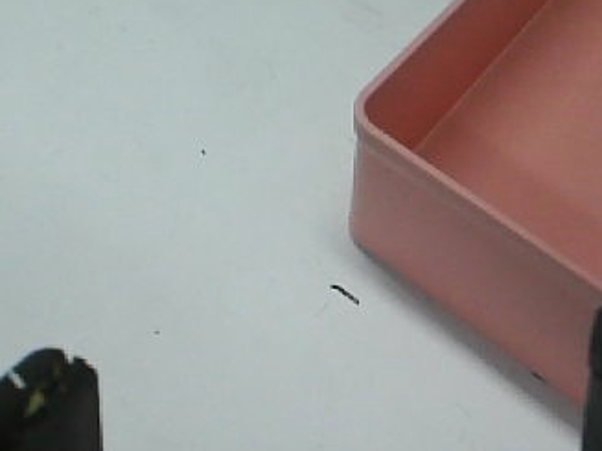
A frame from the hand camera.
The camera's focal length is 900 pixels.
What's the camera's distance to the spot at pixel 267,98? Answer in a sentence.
Relative to the camera, the spot at pixel 267,98 sits at a depth of 18.8 in.
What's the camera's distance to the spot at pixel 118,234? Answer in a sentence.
Relative to the camera, the spot at pixel 118,234 sits at a depth of 16.9 in.
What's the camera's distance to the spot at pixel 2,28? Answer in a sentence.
Relative to the camera, the spot at pixel 2,28 sits at a depth of 18.9 in.
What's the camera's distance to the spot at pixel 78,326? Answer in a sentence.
Relative to the camera, the spot at pixel 78,326 sits at a depth of 16.0 in.
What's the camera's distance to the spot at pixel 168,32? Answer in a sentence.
Relative to the camera, the spot at pixel 168,32 sits at a depth of 19.3 in.
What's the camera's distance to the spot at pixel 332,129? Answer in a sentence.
Relative to the camera, the spot at pixel 332,129 sits at a depth of 18.5 in.
